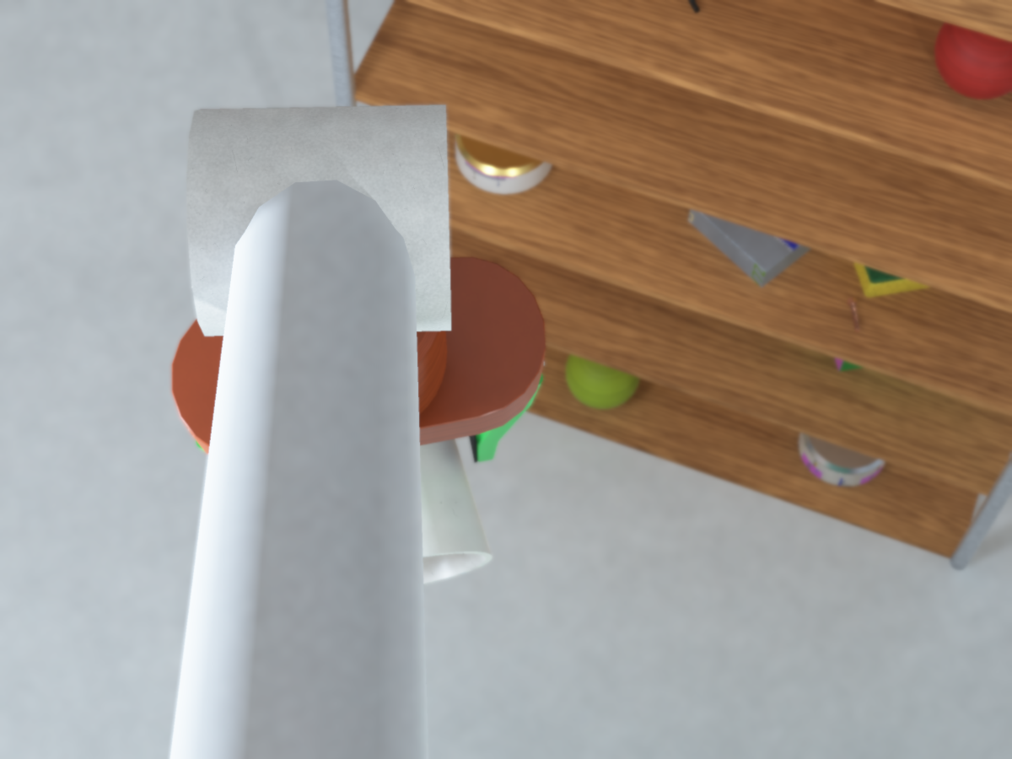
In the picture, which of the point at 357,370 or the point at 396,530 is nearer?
the point at 396,530

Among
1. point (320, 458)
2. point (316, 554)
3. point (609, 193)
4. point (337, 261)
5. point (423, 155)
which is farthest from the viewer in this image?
point (609, 193)

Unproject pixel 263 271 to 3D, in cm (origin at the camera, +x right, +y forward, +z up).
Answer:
(-5.8, 43.2, 2.6)

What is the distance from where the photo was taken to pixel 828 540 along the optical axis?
1.708 m

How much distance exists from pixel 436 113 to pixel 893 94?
0.840 meters

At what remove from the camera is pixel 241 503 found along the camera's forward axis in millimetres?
361

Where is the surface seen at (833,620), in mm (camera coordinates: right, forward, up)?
(303, 1670, -223)

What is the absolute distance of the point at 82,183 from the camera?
188.9cm

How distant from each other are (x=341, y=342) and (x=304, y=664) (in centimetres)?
10.3

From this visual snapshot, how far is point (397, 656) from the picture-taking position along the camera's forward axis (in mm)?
334

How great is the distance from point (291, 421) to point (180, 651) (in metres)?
1.313

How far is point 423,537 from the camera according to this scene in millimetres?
731

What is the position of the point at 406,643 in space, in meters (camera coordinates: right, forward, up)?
(-0.019, 0.340, -0.050)

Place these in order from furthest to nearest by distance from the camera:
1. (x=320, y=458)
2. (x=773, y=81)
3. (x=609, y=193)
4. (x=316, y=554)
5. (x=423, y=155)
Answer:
1. (x=609, y=193)
2. (x=773, y=81)
3. (x=423, y=155)
4. (x=320, y=458)
5. (x=316, y=554)

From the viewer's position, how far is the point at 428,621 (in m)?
1.662

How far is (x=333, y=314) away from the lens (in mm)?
411

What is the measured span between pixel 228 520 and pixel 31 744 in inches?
52.25

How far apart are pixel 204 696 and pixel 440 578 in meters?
0.475

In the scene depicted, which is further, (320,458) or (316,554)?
(320,458)

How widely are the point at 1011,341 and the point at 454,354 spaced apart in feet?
3.171

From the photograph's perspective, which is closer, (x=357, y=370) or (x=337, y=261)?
(x=357, y=370)

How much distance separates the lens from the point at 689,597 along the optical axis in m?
1.678

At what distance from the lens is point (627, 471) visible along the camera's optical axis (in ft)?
5.708
